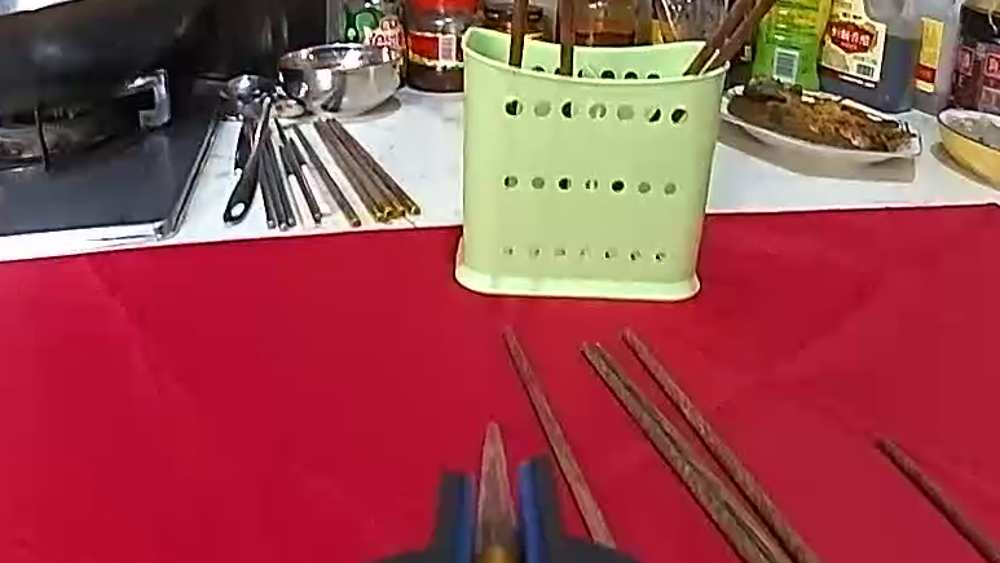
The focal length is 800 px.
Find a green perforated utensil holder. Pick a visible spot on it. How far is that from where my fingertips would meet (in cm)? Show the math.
Where the fingertips would meet: at (484, 510), depth ≈ 13.1 cm
Green perforated utensil holder: at (582, 170), depth ≈ 41.6 cm
Ahead = object depth − fingertip depth = 41.6 − 13.1 = 28.5 cm
Right of the fingertips ≈ 5.1 cm
Down from the fingertips ≈ -10.5 cm
Total distance = √(ahead² + right² + down²) = √(28.5² + 5.1² + (-10.5)²) = 30.8 cm
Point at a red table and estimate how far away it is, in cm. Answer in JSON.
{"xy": [75, 441], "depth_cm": 32.0}
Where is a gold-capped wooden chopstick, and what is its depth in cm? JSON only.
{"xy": [496, 532], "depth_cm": 11.6}
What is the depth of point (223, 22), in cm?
83.1
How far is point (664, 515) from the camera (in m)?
0.30
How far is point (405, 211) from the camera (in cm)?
55.7
